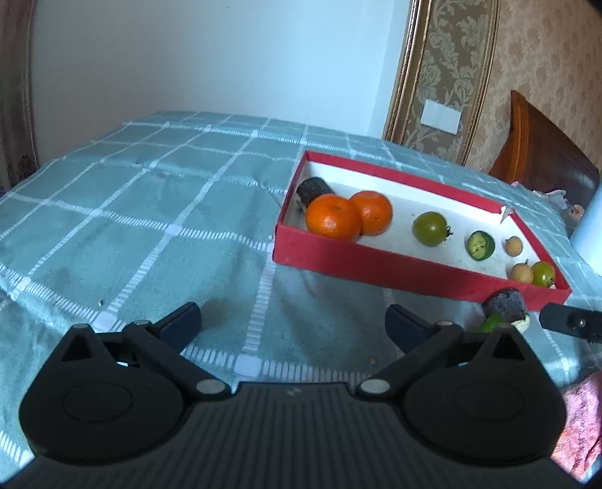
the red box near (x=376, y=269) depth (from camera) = 190 millimeters.
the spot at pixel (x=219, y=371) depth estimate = 127 millimeters.
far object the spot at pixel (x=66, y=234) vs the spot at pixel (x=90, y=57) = The spot at pixel (x=90, y=57).
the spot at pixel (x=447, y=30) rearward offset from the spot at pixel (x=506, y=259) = 348 millimeters.
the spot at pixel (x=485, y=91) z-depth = 757 millimeters.
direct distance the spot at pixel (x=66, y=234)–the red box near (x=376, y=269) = 256 millimeters.
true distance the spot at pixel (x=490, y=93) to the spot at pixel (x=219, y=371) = 1255 millimeters.
